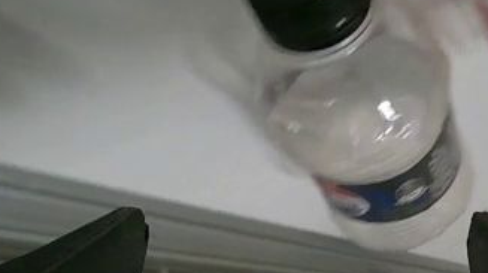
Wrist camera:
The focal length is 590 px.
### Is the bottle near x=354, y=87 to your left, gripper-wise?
No.

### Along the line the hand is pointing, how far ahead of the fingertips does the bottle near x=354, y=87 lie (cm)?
Around 3.2cm.

